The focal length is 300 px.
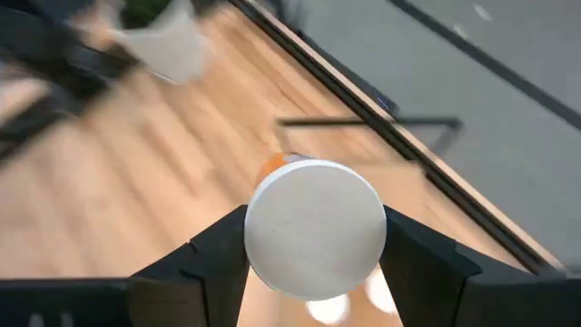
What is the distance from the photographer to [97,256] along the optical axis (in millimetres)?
505

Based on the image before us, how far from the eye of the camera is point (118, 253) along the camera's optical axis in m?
0.502

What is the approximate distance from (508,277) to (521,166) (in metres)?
1.629

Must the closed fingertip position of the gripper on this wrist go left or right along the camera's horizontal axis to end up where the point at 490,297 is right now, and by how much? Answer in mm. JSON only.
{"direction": "right", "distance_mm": 26}

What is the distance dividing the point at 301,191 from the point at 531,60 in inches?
77.63

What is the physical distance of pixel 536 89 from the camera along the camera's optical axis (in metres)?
1.444

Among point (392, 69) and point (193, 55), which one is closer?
point (193, 55)

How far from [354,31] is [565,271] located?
161.2 centimetres

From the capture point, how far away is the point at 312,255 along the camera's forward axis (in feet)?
0.304

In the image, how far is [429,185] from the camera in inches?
18.61

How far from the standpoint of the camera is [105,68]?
0.628 m

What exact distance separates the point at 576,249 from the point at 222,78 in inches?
59.85

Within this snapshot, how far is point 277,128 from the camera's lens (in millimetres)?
548

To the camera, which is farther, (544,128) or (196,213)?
(544,128)

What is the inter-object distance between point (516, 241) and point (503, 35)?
1.648 meters

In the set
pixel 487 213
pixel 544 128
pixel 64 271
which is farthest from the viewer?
pixel 544 128

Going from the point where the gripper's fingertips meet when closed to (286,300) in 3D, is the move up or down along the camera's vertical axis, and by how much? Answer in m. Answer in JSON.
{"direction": "down", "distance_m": 0.186}

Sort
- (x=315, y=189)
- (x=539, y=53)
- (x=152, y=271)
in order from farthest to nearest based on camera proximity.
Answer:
(x=539, y=53)
(x=315, y=189)
(x=152, y=271)

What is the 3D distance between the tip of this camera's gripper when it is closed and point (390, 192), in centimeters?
35.6

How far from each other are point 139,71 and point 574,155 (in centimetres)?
175.9

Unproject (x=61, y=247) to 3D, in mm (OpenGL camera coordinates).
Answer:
(-405, -147, -520)

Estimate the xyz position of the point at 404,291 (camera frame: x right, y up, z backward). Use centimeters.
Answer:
(3.3, -3.6, -8.3)

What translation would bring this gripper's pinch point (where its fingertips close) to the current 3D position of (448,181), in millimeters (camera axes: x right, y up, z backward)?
(243, -6, -349)

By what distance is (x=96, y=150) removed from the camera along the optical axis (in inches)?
22.96

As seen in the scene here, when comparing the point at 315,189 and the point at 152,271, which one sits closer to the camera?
the point at 152,271

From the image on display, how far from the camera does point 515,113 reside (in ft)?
4.647

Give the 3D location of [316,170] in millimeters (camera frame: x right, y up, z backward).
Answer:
(9, -2, -91)
